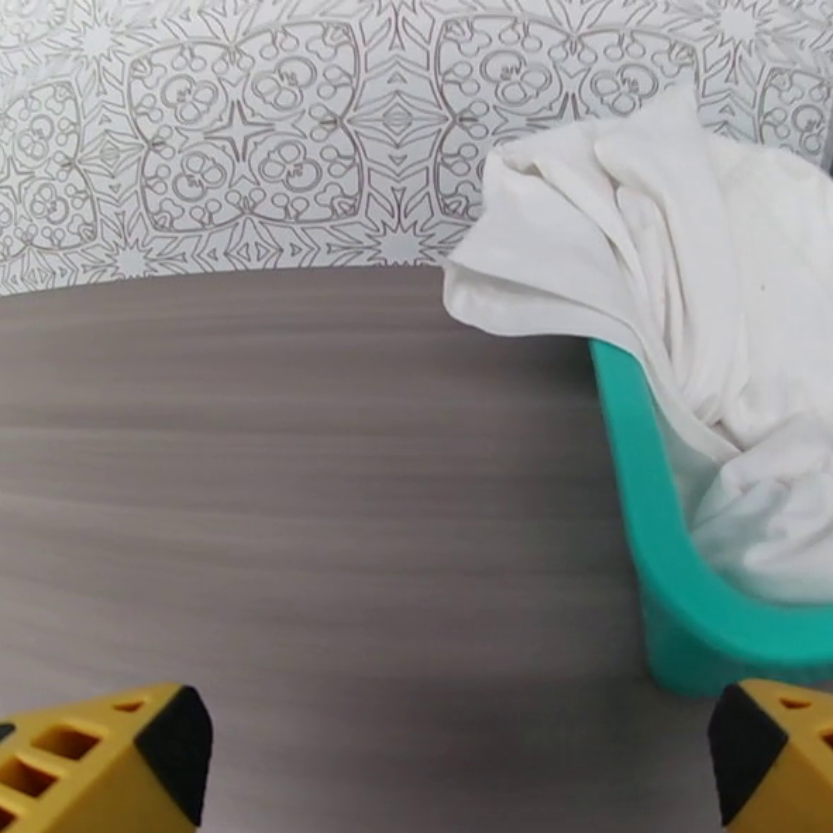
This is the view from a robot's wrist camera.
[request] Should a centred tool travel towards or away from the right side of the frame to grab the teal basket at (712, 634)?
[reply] Towards.
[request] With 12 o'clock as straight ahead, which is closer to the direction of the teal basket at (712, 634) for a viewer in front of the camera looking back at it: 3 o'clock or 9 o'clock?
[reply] 9 o'clock.
